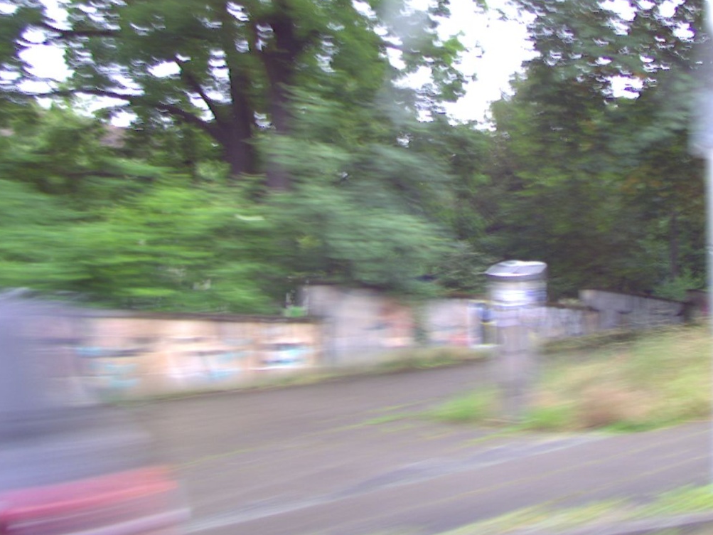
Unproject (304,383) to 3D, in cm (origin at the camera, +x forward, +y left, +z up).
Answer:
(1098, 81, -175)

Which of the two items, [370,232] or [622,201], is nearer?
[370,232]

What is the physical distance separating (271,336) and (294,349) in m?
0.55

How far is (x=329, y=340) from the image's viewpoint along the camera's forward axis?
471 inches

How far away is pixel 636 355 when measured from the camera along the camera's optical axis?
8787 millimetres

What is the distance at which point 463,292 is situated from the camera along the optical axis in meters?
15.3

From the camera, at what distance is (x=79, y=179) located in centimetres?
2487

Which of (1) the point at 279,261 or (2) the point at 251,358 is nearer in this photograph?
(2) the point at 251,358

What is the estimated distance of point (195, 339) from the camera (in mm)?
9824

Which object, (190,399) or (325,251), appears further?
(325,251)

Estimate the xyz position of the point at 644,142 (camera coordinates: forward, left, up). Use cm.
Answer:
(1718, -707, 294)

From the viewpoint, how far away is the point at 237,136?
78.4 feet

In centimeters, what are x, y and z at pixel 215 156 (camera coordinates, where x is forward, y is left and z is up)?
(3217, 632, 478)

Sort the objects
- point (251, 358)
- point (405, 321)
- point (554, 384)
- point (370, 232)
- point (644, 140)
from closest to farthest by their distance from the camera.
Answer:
point (554, 384) < point (251, 358) < point (370, 232) < point (405, 321) < point (644, 140)

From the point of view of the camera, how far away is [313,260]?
12785 mm

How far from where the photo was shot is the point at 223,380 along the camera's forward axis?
10192mm

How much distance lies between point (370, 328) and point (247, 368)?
3.03 meters

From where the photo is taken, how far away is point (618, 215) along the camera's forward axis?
27870 millimetres

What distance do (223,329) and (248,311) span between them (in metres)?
1.83

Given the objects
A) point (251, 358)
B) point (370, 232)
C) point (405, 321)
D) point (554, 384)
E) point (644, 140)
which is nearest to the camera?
point (554, 384)

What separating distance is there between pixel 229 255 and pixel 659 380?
6.80 metres

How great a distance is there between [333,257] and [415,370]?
8.28 feet

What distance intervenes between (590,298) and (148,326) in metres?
15.9
